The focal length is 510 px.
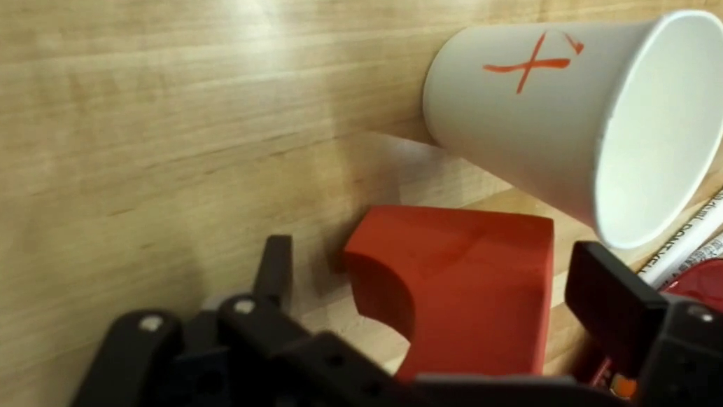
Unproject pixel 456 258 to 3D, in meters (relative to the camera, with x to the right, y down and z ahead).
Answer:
(0.034, 0.020, 0.183)

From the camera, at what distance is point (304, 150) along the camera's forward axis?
198mm

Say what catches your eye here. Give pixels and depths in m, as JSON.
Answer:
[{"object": "block", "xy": [479, 286], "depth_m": 0.170}, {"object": "cup", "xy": [534, 104], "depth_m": 0.172}]

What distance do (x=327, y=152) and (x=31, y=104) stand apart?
10.2 cm

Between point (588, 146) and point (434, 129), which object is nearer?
point (588, 146)

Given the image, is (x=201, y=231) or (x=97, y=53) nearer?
(x=97, y=53)

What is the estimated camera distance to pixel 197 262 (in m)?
0.189

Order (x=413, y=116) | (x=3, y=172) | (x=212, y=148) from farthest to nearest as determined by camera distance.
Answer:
1. (x=413, y=116)
2. (x=212, y=148)
3. (x=3, y=172)

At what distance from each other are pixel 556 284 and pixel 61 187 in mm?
304

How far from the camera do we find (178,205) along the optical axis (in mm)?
177

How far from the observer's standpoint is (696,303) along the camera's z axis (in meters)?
0.119

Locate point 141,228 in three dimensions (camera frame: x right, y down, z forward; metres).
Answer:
(-0.075, 0.008, 0.172)

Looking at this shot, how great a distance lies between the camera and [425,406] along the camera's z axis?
77mm

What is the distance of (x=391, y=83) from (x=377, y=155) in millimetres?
31

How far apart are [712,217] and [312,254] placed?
1.244ft

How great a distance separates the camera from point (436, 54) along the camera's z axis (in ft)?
0.720

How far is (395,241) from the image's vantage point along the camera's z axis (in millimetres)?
200

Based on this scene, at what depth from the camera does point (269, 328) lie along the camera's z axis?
4.16 inches
